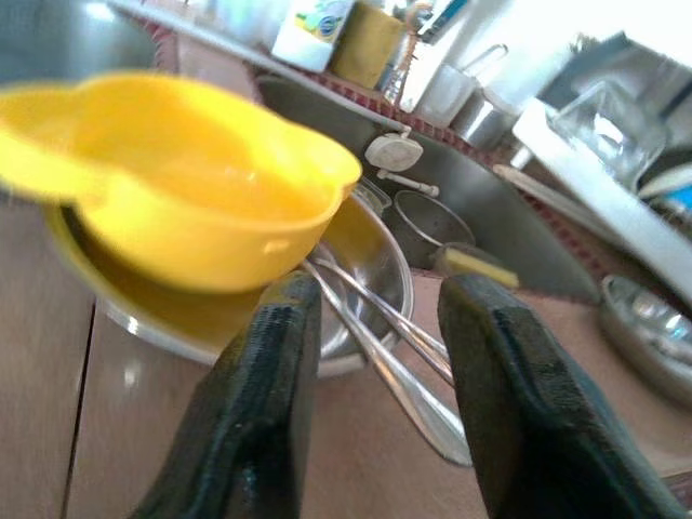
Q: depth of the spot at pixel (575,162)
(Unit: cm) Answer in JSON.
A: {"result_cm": 56}
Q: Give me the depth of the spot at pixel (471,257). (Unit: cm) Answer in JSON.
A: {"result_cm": 52}
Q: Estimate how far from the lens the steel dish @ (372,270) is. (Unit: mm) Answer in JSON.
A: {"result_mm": 235}
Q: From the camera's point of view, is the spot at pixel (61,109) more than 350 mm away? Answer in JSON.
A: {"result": false}
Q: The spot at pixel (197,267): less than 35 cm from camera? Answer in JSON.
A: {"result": true}
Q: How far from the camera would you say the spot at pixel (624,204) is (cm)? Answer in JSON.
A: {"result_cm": 50}
